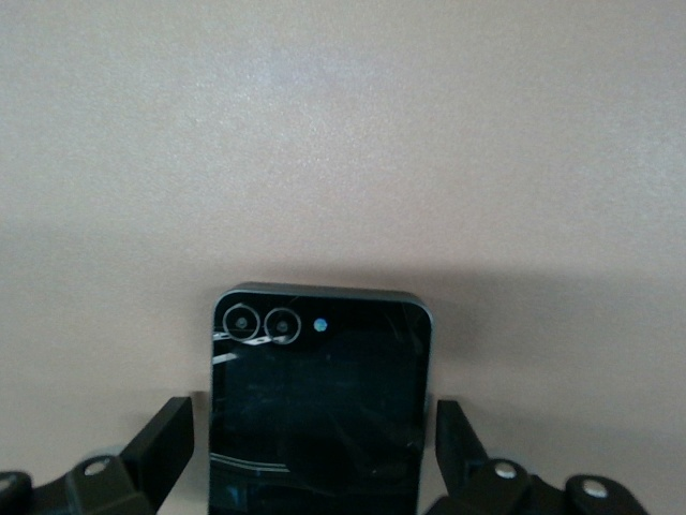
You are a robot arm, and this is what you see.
Query: Hey, is the small black phone at 318,396 within 7 cm of your fingertips right now? Answer yes or no.
Result: Yes.
